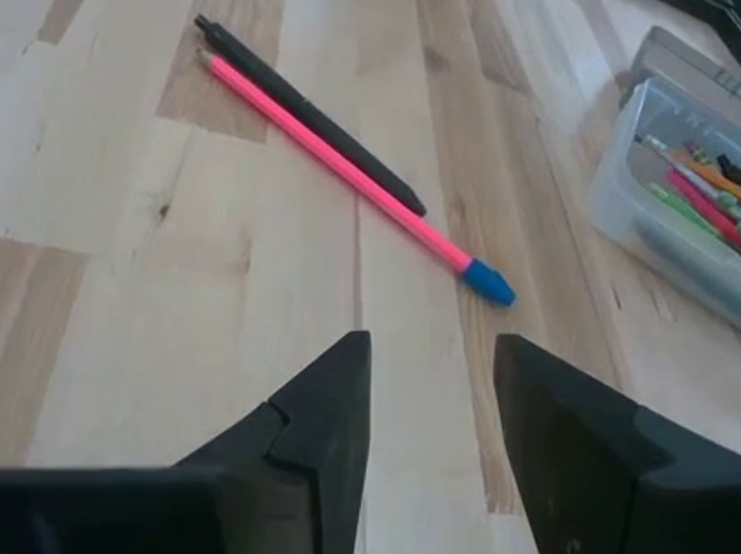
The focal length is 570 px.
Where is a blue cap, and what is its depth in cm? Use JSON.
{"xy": [482, 277], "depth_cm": 24.3}
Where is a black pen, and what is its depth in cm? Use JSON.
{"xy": [224, 42], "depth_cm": 26.7}
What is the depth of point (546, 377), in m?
0.084
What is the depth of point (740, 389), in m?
0.279
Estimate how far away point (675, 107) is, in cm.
36.6
